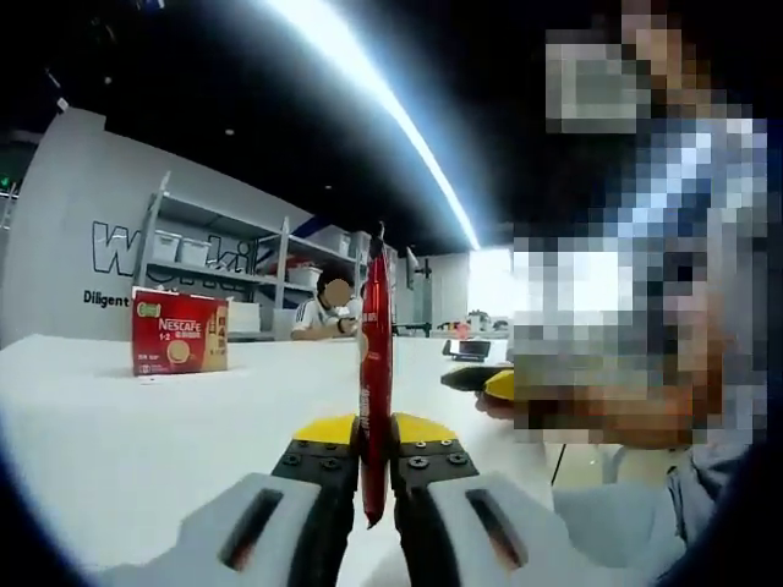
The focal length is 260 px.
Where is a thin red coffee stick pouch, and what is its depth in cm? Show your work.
Pixel: (376, 312)
Endpoints: (360, 377), (390, 377)
Span in pixels = 390 − 360 = 30 px
True span ≈ 1.3 cm
Depth = focal length × true span ÷ span in pixels = 260 × 1.3 ÷ 30 = 11.3 cm
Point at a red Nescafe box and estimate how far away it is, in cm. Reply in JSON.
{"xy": [178, 329], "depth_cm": 41.7}
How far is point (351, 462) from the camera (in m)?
0.072
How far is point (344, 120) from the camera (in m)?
2.082
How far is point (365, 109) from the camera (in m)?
1.953
